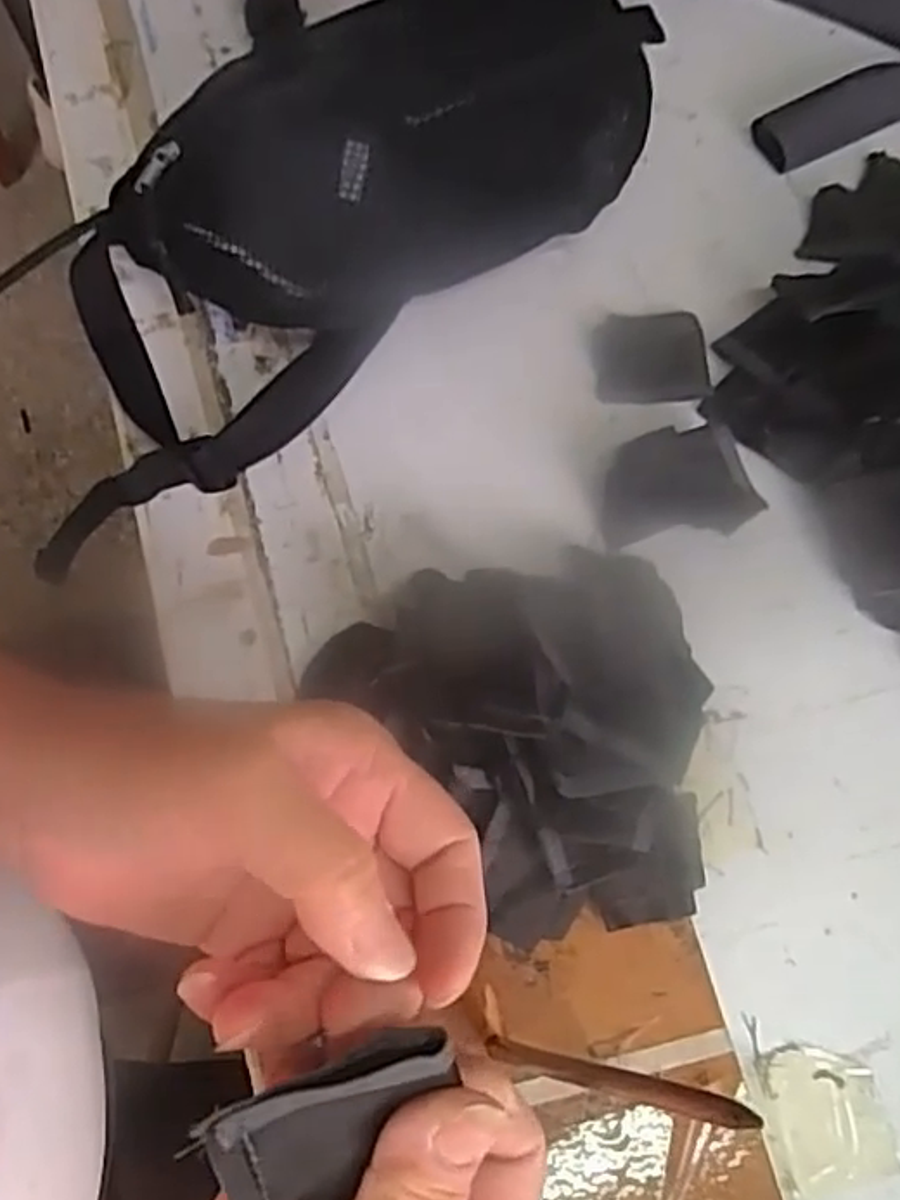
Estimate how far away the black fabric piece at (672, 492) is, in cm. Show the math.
Opposite edges: (598, 506), (765, 506)
Physical size: about 7.7 cm
Size in pixels = 765 - 598 = 167 px
Focal length: about 970 px
Depth = focal length * physical size / size in pixels = 970 * 7.7 / 167 = 44.7 cm
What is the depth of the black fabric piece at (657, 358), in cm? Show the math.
Opposite edges: (590, 358), (708, 358)
Physical size: about 5.7 cm
Size in pixels = 708 - 590 = 118 px
Depth = focal length * physical size / size in pixels = 970 * 5.7 / 118 = 46.9 cm
